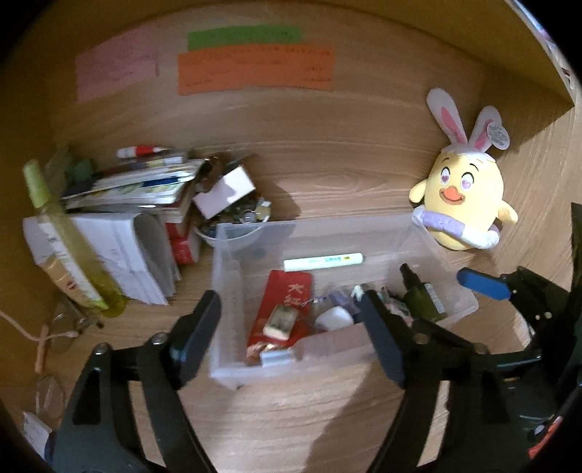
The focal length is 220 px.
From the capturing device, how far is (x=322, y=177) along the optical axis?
0.352m

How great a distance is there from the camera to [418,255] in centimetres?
26.9

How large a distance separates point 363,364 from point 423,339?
16.3 centimetres

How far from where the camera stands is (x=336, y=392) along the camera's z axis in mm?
179

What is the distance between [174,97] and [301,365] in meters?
0.332

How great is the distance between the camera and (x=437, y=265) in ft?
0.762

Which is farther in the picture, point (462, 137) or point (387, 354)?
point (462, 137)

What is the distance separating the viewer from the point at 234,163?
0.842 ft

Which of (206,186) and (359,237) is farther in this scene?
(359,237)

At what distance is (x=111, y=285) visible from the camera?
21.6cm

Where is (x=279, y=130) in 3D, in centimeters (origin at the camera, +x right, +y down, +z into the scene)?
(-1.6, -14.8, 29.1)

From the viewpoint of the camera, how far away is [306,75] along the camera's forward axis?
0.242m

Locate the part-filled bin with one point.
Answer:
(444,247)

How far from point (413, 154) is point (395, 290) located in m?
0.245

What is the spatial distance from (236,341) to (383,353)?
15.1cm

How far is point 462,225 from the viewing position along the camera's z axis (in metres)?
0.259

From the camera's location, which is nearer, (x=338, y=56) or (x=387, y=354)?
(x=387, y=354)

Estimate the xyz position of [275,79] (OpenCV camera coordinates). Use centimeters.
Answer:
(-2.0, -20.3, 24.1)
